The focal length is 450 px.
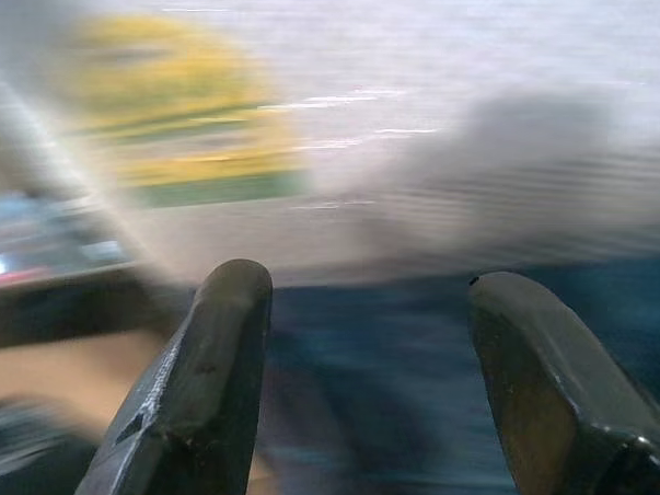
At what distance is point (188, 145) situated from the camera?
0.196m

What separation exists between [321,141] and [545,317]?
13.2cm

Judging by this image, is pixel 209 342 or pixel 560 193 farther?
pixel 560 193

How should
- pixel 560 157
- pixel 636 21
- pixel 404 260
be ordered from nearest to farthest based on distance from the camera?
pixel 636 21 → pixel 560 157 → pixel 404 260

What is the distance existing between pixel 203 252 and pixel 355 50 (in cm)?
14.3

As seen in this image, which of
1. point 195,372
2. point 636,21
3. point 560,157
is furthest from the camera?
point 560,157

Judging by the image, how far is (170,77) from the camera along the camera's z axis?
173mm

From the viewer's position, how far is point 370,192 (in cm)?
20.6

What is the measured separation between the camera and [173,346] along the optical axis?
69 millimetres

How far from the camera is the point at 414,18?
149 mm

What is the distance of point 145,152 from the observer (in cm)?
20.3

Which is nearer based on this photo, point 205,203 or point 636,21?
point 636,21

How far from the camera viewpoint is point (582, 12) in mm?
141

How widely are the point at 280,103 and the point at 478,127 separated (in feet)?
0.258

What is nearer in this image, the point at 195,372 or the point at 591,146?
the point at 195,372

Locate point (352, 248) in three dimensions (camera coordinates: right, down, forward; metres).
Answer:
(0.012, 0.000, 0.236)

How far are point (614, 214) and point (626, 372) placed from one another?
166mm

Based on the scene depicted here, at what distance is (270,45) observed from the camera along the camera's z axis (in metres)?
0.160

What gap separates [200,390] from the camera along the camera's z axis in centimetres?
6.1

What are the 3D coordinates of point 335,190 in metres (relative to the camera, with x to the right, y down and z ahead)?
(0.003, -0.027, 0.206)

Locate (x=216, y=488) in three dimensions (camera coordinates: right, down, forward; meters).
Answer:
(-0.016, 0.034, 0.064)

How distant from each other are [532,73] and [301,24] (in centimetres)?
8.3
